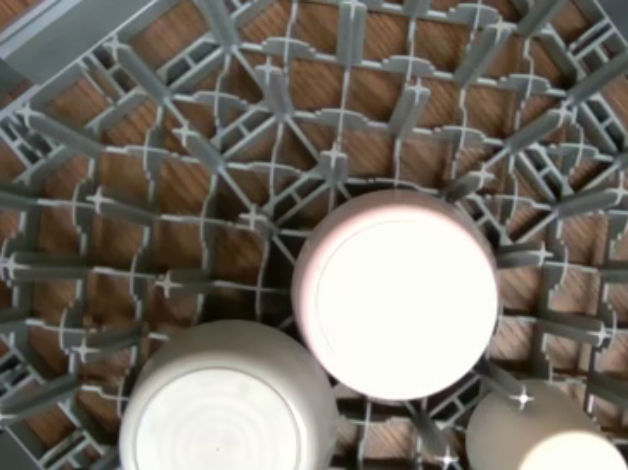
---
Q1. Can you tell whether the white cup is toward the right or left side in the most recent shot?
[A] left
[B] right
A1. B

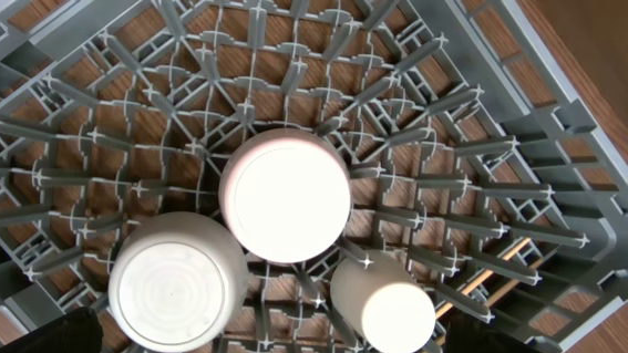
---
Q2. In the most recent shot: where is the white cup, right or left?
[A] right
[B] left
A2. B

